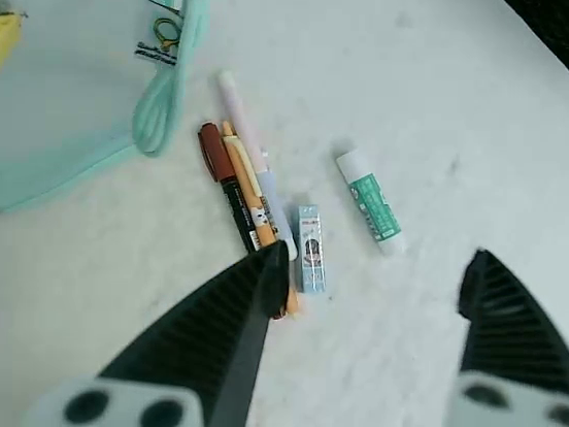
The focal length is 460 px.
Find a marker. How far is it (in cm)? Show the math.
Position in the image: (232, 101)
Edge pixels: (222, 71), (295, 257)
Span in the image = sqrt((295 - 222)^2 + (257 - 71)^2) = 200 px
True span: about 14.5 cm
Distance = focal length * true span / span in the image = 460 * 14.5 / 200 = 33.4 cm
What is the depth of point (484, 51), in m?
0.410
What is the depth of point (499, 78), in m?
0.409
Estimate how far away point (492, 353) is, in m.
0.086
